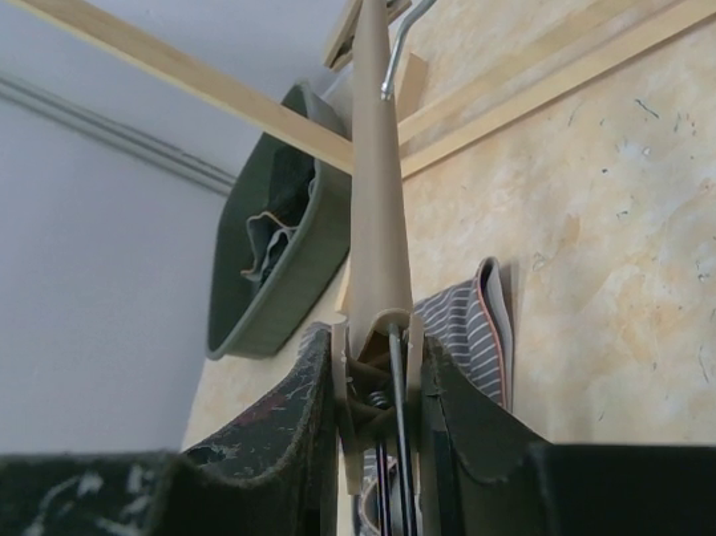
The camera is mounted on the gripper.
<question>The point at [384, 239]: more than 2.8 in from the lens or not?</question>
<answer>Yes.</answer>
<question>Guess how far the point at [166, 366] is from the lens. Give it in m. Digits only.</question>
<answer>0.894</answer>
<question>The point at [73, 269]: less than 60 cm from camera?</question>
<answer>No.</answer>
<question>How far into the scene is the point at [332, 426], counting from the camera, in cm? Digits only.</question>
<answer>8.7</answer>
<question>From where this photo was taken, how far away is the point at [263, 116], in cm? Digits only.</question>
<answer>47.7</answer>
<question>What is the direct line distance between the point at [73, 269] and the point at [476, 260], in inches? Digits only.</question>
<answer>27.5</answer>
